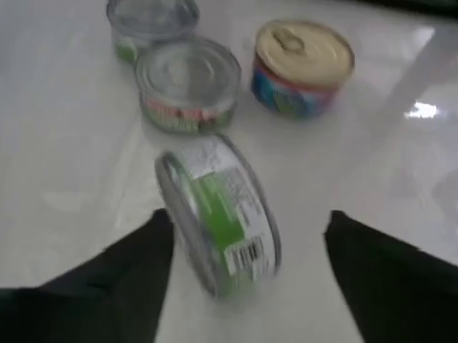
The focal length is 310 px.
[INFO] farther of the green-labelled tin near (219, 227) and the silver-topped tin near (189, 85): the silver-topped tin
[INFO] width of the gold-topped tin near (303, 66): 79 millimeters
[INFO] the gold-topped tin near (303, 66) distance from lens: 251 millimeters
